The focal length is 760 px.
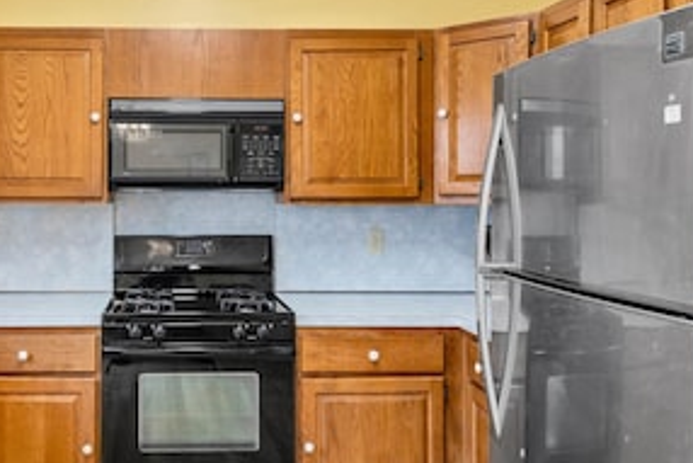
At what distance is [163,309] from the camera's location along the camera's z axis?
2953mm

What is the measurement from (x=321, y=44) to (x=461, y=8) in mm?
836

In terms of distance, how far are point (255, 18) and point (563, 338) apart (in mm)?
2188

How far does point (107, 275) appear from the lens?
11.0 ft

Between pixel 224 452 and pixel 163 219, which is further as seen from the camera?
pixel 163 219

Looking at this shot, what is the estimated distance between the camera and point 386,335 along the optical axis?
9.93ft

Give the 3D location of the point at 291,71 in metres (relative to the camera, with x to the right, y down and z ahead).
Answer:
(-0.23, -0.66, 3.13)

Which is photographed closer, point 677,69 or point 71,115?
point 677,69

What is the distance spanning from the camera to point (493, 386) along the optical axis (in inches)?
86.3

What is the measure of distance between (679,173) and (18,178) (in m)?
2.39

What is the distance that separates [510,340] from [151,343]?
1.35 metres

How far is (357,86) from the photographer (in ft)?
10.5

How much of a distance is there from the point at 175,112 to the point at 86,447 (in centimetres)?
136

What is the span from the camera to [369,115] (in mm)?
3201

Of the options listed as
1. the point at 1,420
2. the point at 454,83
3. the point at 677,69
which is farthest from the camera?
the point at 454,83

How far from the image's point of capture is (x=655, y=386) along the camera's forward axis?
1538 millimetres

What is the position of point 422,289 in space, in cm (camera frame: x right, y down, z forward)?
(33, 26, 370)

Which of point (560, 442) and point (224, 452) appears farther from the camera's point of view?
point (224, 452)

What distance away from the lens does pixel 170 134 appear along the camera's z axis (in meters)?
3.03

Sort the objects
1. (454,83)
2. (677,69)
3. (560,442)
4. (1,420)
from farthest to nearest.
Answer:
1. (454,83)
2. (1,420)
3. (560,442)
4. (677,69)

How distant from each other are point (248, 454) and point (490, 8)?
2268 mm

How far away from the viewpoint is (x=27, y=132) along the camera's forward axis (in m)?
2.91

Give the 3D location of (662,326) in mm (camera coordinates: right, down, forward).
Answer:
(539, 162, 1508)
